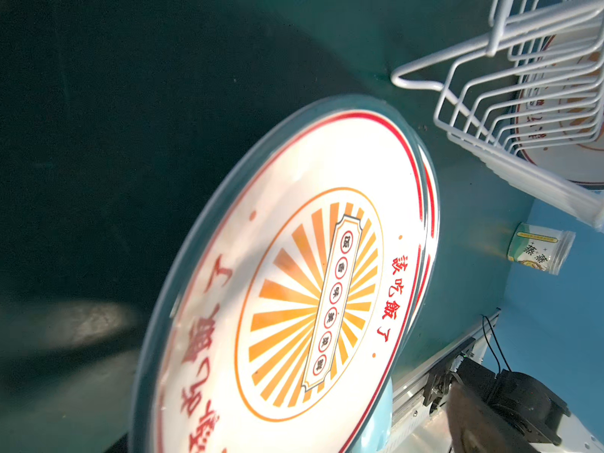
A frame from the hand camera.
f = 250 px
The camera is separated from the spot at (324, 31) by five inches.
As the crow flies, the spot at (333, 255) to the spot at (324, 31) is four inches.
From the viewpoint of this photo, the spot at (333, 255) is six inches away.
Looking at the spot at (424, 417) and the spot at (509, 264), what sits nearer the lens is the spot at (424, 417).
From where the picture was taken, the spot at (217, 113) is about four inches away.
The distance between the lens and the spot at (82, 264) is four inches.
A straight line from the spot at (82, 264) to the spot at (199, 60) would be three inches long.
